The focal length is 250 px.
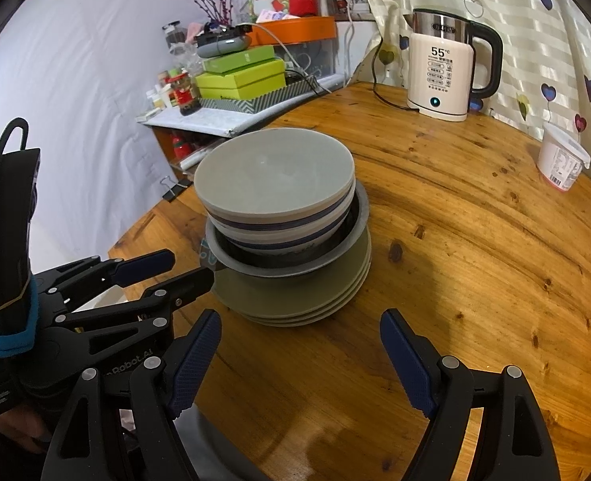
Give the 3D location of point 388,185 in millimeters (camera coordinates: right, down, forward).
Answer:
(114, -67, 278)

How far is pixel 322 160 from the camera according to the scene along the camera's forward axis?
0.576 ft

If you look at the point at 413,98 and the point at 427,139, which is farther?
the point at 413,98

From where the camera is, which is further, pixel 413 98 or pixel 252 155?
pixel 413 98

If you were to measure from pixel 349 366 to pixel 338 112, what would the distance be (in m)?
0.45

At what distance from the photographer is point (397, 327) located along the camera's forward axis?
3.63 inches

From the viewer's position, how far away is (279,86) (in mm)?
545

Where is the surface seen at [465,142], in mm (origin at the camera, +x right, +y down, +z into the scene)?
(297, -174, 328)

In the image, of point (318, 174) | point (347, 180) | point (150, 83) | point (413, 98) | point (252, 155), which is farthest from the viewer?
point (150, 83)

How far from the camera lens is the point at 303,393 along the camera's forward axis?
6.07 inches

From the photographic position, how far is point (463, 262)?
196 mm

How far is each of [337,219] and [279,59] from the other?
582mm

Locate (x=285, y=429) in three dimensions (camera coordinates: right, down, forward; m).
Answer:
(-0.007, 0.135, 0.138)

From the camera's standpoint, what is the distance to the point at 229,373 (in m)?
0.17

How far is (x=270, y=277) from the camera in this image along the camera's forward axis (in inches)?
5.86

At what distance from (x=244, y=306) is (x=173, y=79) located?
2.362 feet

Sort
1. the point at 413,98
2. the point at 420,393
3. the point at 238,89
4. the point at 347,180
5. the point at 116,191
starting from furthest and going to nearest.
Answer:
1. the point at 116,191
2. the point at 238,89
3. the point at 413,98
4. the point at 347,180
5. the point at 420,393

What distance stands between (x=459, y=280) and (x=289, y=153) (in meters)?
0.19

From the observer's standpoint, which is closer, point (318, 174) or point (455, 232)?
point (318, 174)

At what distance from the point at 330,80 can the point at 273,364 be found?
0.76 meters

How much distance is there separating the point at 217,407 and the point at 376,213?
0.24 m

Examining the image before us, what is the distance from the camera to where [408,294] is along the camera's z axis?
0.19 meters

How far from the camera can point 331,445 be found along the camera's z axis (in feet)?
0.41
